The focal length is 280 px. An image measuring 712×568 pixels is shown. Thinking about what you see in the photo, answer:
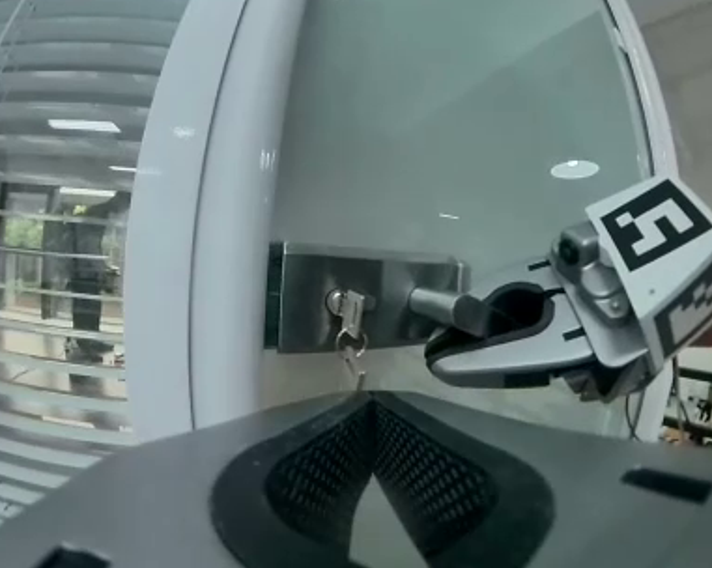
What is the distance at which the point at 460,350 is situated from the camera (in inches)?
7.11

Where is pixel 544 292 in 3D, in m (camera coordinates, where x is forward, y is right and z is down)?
(0.172, 0.129, 0.008)

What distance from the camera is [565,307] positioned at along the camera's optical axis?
0.497ft

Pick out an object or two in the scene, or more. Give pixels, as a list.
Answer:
- key [348, 324]

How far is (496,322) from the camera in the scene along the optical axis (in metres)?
0.186

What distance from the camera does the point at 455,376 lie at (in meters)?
0.171

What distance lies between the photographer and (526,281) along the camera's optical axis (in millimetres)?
186

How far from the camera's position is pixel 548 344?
145 mm

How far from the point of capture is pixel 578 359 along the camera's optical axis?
132 millimetres

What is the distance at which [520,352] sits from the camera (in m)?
0.154
